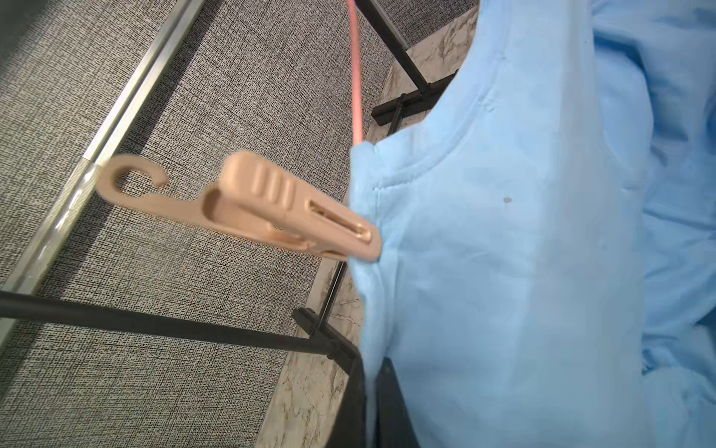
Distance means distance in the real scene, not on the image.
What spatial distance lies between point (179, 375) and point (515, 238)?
2.297ft

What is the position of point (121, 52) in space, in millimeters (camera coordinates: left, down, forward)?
(440, -295, 449)

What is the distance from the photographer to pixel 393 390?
0.07 metres

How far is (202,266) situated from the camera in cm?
55.7

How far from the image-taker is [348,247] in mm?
86

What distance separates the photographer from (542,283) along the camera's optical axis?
0.354ft

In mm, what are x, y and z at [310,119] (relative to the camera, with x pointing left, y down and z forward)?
(151, -281, 688)

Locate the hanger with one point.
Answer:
[355,77]

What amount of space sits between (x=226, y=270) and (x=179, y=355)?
185 millimetres

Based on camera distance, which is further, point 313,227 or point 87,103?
point 87,103

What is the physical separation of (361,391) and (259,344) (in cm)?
34.8

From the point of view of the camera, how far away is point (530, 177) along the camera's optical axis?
11.6 cm

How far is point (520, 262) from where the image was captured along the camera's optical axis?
108 millimetres

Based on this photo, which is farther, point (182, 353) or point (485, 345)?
point (182, 353)

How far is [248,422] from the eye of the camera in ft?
2.00

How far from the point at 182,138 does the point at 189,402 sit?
53.5cm

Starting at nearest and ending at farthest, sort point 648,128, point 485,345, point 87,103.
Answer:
point 485,345
point 648,128
point 87,103

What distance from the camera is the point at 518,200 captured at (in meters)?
0.11
